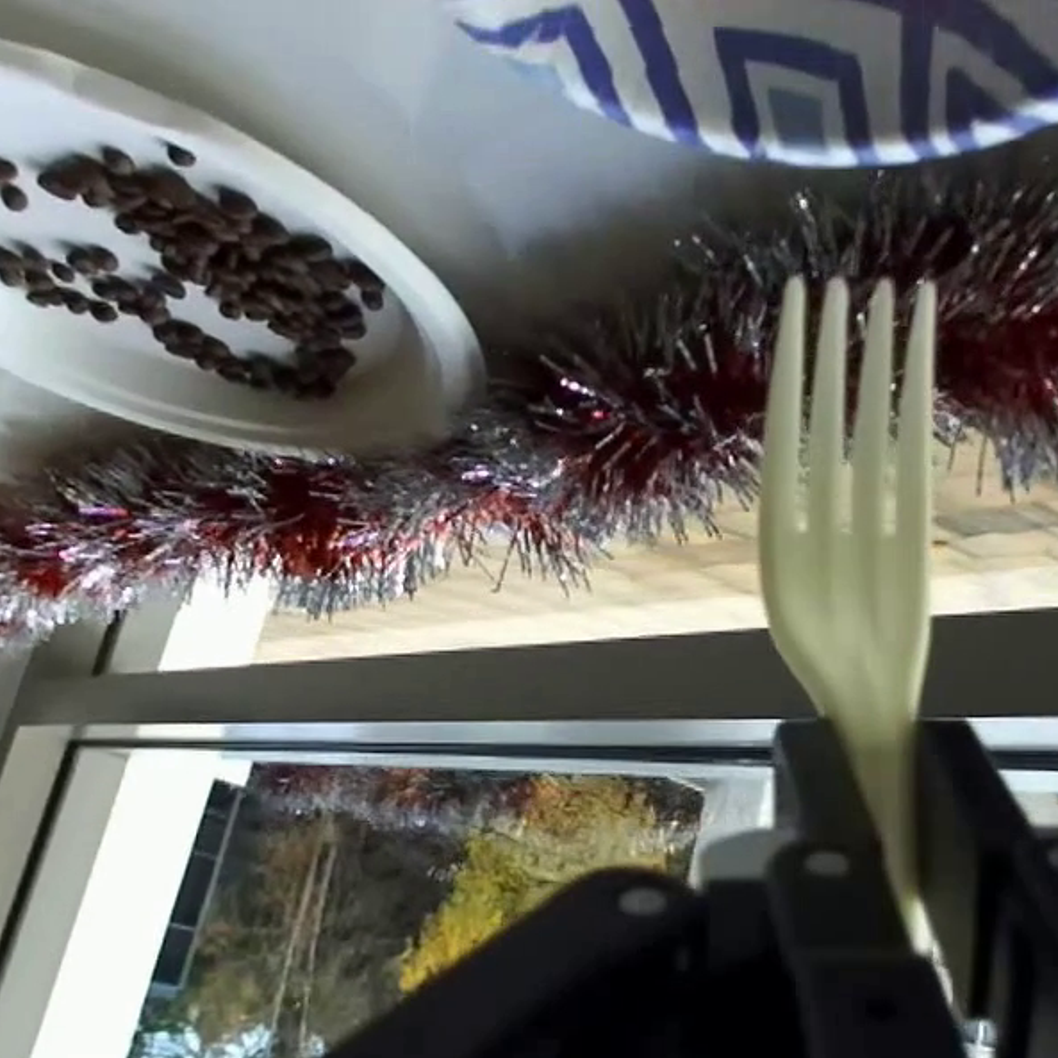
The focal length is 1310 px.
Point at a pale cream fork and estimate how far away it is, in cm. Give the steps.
Location: (850, 534)
Endpoints: (768, 617), (930, 617)
Span in the image = 930 - 768 = 162 px
True span ~ 2.1 cm
Distance from the camera = focal length * true span / span in the image = 1310 * 2.1 / 162 = 17.0 cm
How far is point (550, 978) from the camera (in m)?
0.11
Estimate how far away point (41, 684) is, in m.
1.16
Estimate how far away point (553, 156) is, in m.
0.33
